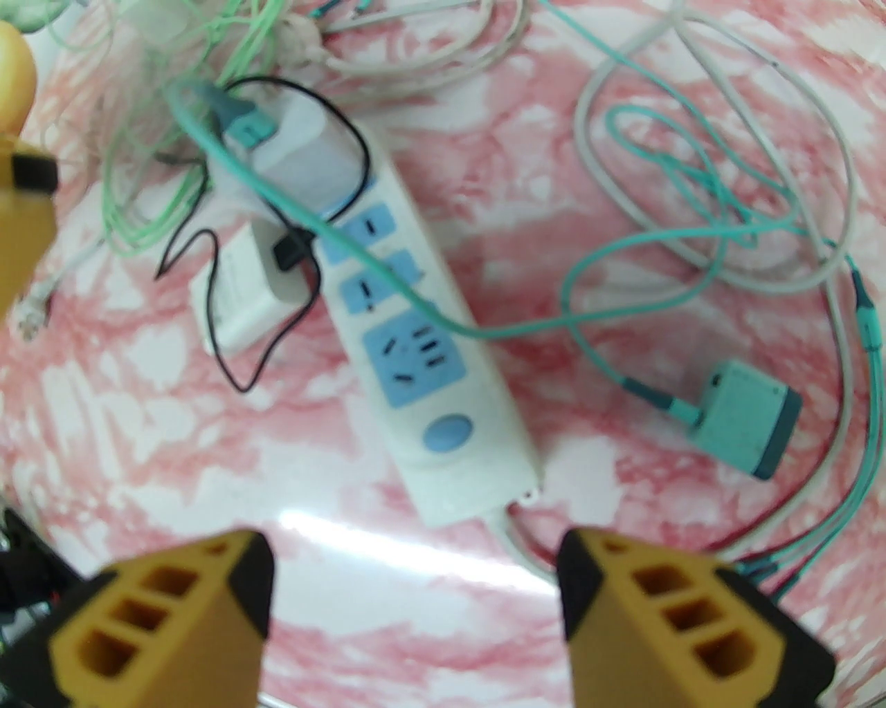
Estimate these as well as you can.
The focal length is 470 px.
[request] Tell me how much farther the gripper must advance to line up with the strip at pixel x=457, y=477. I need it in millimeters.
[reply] 71 mm.
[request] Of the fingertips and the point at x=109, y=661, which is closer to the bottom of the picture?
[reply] The point at x=109, y=661.
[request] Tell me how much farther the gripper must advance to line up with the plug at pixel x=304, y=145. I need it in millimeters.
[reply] 106 mm.
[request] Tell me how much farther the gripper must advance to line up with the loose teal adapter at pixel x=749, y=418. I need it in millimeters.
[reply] 56 mm.
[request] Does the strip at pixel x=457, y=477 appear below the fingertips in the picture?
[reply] No.
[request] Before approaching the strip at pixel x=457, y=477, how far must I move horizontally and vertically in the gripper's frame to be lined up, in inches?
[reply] 0.6 in to the right, 1.7 in down.
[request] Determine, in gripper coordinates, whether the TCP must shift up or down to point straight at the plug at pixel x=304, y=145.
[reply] Up.
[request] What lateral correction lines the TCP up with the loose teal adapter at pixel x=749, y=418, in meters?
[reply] 0.132 m to the right.
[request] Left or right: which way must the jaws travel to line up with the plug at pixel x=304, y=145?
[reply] Left.
